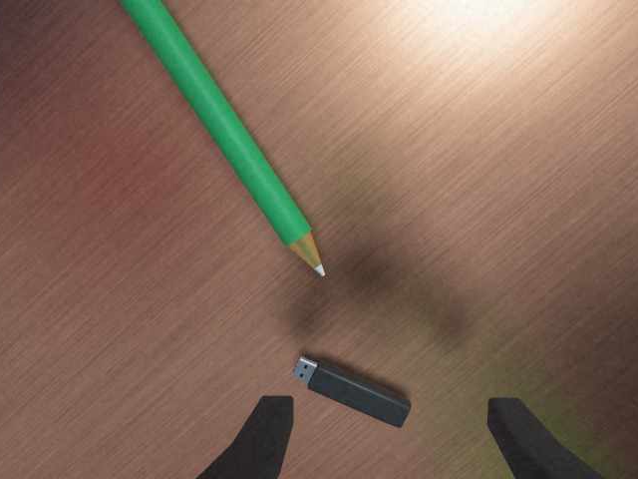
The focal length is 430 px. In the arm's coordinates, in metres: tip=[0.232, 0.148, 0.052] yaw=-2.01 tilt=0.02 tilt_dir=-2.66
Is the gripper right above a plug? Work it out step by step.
Plug: pixel (353, 391)
Spot straight below the gripper: (383, 364)
Offset right in the picture ≈ -0.011 m
Offset up in the picture ≈ -0.007 m
Picture right, in the arm's axes = (cos(yaw), sin(yaw)) = (cos(-2.01), sin(-2.01)) = (-0.425, -0.905)
Picture up, in the arm's axes = (-sin(yaw), cos(yaw)) = (0.905, -0.425)
Move = offset right × picture right + offset up × picture up = -0.011 × (-0.425, -0.905) + (-0.007) × (0.905, -0.425) = (-0.002, 0.013) m
Goal = tip + move = (0.232, 0.148) + (-0.002, 0.013) = (0.230, 0.161) m
Distance to move = √((-0.002)² + 0.013²) = 0.013 m
Lined up (within 0.02 m)? 0.013 < 0.02, so yes
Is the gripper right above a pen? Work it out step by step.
Pen: pixel (223, 126)
Spot straight below the gripper: (383, 364)
Offset right in the picture ≈ -0.053 m
Offset up in the picture ≈ 0.084 m
Picture right, in the arm's axes = (cos(yaw), sin(yaw)) = (cos(-2.01), sin(-2.01)) = (-0.425, -0.905)
Picture up, in the arm's axes = (-sin(yaw), cos(yaw)) = (0.905, -0.425)
Move = offset right × picture right + offset up × picture up = -0.053 × (-0.425, -0.905) + 0.084 × (0.905, -0.425) = (0.099, 0.012) m
Goal = tip + move = (0.232, 0.148) + (0.099, 0.012) = (0.331, 0.160) m
Distance to move = √(0.099² + 0.012²) = 0.100 m
Lined up (within 0.02 m)? 0.100 ≥ 0.02, so no
